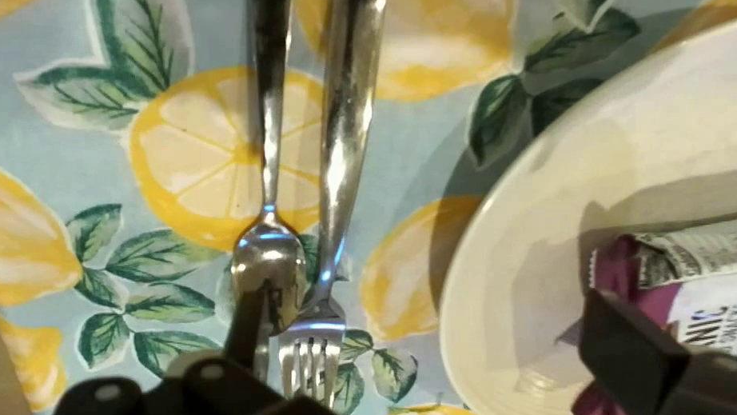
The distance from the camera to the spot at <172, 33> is 17.7 centimeters.
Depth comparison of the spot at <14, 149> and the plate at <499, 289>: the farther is the plate at <499, 289>.
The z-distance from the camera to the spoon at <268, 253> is 22.4 centimeters.
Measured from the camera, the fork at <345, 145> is 20.2 centimeters away.
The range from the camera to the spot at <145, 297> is 23.1 centimeters.
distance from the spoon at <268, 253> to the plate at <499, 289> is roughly 9.9 centimeters
